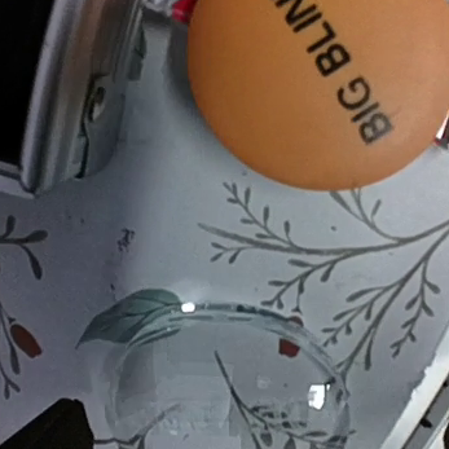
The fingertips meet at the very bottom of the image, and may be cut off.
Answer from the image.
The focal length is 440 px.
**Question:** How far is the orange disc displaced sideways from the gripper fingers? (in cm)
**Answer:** right by 0.9 centimeters

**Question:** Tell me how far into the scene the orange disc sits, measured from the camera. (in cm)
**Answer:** 7.1 centimeters

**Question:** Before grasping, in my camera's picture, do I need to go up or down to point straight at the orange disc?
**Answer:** up

